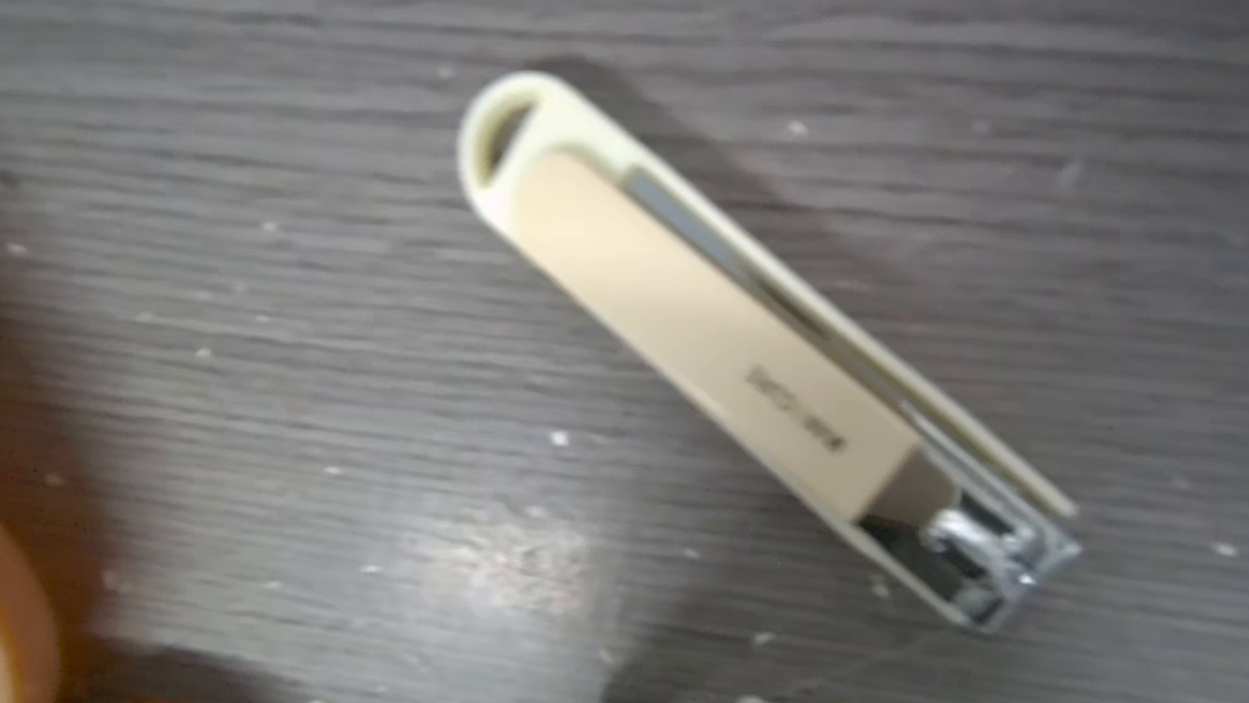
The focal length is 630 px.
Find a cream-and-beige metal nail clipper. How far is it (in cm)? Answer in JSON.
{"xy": [758, 355], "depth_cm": 7.3}
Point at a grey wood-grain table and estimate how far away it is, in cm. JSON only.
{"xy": [1192, 123], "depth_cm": 7.3}
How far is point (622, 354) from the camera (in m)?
0.086
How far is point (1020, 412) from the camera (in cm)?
8.2
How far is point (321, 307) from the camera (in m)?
0.089
